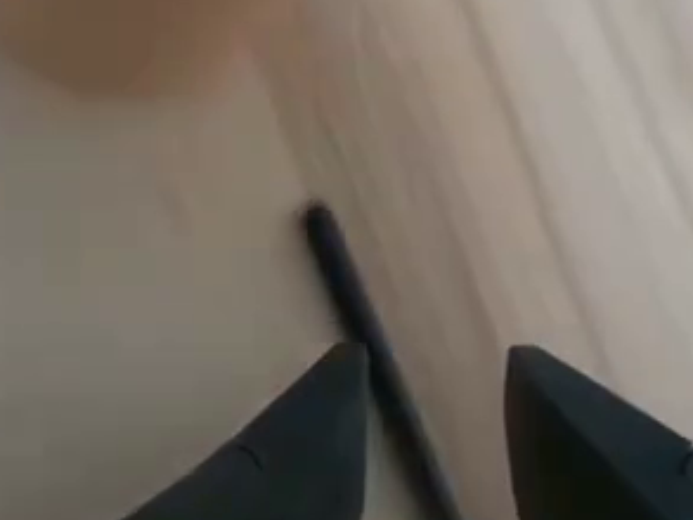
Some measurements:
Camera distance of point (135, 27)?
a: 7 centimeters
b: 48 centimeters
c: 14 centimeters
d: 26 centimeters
c
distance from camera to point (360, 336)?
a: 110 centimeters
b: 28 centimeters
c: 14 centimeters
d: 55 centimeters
c
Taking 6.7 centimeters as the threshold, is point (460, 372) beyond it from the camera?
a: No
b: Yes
b
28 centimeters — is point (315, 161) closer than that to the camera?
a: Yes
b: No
a
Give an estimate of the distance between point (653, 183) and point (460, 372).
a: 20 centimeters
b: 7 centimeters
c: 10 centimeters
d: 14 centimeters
b
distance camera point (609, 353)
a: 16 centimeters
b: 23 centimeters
a
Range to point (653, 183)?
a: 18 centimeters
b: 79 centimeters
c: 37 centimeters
a
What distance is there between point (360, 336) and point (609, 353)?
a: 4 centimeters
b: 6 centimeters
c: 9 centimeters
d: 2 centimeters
b
